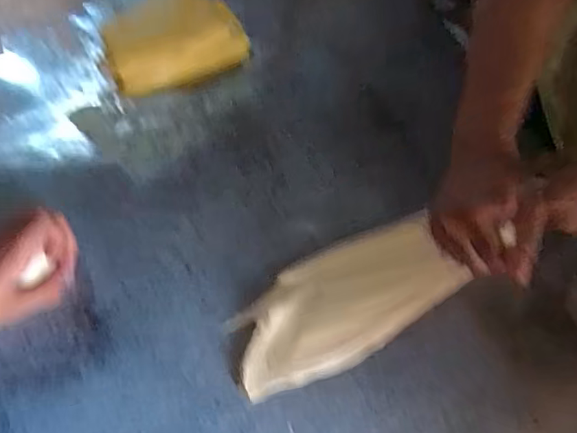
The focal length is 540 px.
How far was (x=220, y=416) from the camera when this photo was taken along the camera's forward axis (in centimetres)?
43.7

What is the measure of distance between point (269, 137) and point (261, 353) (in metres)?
0.222

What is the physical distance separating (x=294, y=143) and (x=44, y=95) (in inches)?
10.50

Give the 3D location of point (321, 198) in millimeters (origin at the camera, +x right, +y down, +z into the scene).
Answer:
(32, -18, 530)

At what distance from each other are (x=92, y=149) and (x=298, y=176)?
0.683 ft

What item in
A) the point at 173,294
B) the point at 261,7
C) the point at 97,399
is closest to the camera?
the point at 97,399

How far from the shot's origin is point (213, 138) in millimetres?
546

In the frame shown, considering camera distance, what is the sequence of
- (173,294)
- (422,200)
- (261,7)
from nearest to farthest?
(173,294)
(422,200)
(261,7)

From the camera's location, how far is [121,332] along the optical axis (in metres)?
0.455

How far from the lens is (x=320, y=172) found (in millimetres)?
542

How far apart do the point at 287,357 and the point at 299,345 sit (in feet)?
0.049

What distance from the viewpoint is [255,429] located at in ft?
1.436

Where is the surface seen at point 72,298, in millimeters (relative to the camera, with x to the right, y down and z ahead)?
(-189, 72, 462)

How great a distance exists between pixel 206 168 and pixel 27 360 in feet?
0.773

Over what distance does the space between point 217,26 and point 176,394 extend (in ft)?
1.212

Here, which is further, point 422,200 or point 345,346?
point 422,200

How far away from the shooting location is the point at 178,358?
0.451m

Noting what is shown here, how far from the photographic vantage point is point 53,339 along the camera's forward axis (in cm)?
44.7

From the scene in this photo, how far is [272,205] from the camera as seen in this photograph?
0.523 meters

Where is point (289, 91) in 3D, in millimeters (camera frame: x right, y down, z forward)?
(1, -134, 583)

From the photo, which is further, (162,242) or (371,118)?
(371,118)

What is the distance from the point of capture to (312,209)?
524mm

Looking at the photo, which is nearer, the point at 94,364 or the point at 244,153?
the point at 94,364
